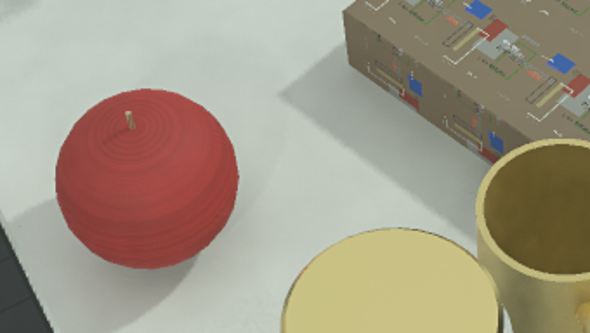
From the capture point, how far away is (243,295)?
2.483ft

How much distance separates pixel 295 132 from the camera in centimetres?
81.0

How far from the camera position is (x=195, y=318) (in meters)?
0.753

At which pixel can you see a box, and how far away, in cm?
[545, 26], 77.9 cm

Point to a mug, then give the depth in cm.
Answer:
(554,316), 63.3 cm

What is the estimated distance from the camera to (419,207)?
0.776 m

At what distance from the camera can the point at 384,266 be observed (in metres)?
0.580
